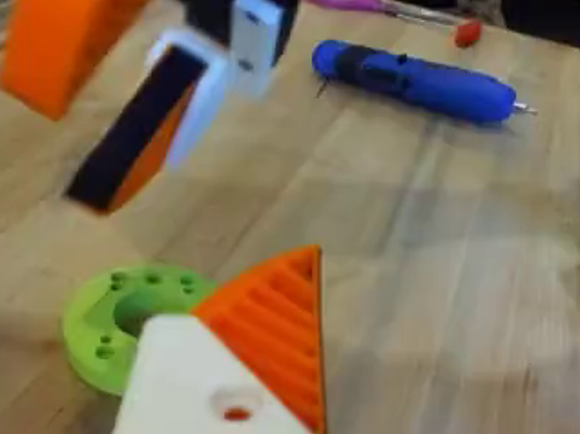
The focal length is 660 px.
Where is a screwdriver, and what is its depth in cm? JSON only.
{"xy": [466, 93], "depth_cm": 63.6}
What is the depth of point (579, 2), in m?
1.71
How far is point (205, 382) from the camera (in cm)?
12.0
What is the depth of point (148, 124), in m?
0.24
